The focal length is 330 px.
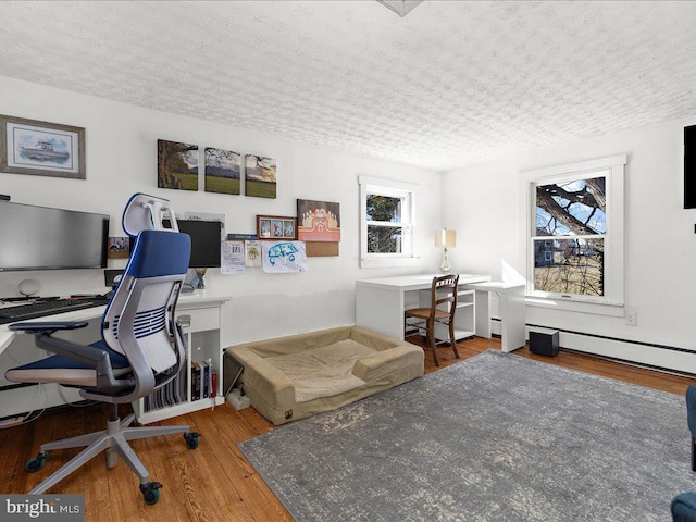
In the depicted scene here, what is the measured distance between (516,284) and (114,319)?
394cm

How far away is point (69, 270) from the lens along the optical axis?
7.89ft

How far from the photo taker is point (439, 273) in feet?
16.1

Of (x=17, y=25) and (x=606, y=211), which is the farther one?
(x=606, y=211)

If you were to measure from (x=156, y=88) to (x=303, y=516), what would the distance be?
2836 millimetres

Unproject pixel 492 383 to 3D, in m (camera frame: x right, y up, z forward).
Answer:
(1.25, -1.06, 2.87)

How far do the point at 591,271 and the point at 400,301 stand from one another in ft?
7.31

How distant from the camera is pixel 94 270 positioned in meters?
2.52

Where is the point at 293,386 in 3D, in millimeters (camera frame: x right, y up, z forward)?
(-377, -862, 2268)

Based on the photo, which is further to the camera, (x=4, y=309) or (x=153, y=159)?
(x=153, y=159)

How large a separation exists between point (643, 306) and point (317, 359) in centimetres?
329

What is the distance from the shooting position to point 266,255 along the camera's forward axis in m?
3.33

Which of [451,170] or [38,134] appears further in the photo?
[451,170]

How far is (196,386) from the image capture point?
8.02 feet

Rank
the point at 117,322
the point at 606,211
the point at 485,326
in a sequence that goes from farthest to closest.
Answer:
1. the point at 485,326
2. the point at 606,211
3. the point at 117,322

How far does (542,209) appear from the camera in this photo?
161 inches

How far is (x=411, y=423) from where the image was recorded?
87.1 inches

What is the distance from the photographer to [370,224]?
4.27 metres

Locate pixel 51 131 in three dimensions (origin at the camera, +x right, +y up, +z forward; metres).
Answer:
(-2.12, 0.93, 2.36)

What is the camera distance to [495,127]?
326 centimetres

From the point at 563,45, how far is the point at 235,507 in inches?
118

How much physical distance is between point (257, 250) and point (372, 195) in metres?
1.80

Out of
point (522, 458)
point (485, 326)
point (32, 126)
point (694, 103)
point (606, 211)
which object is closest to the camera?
point (522, 458)
